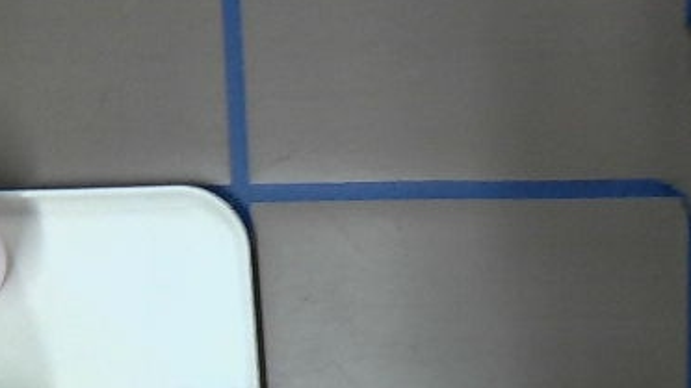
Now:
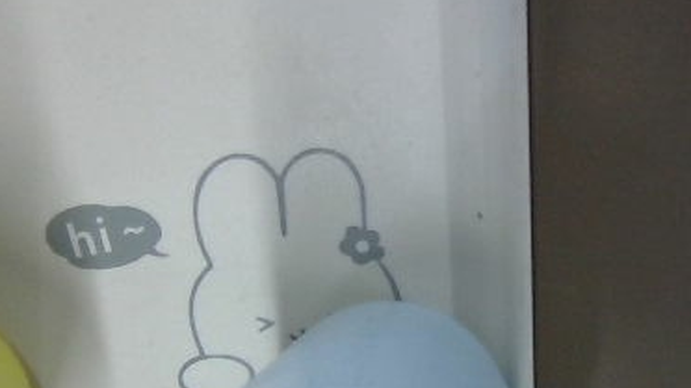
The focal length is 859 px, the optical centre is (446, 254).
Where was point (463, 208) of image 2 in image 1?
out of view
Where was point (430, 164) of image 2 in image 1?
out of view
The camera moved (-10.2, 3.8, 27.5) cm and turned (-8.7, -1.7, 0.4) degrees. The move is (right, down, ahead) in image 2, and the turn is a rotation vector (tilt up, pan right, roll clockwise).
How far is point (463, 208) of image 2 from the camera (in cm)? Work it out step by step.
Same point in image 1: out of view, so can't triangulate
Estimated depth ≈ 20.5 cm
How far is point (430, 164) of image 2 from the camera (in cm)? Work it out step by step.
Same point in image 1: out of view, so can't triangulate
Estimated depth ≈ 20.3 cm
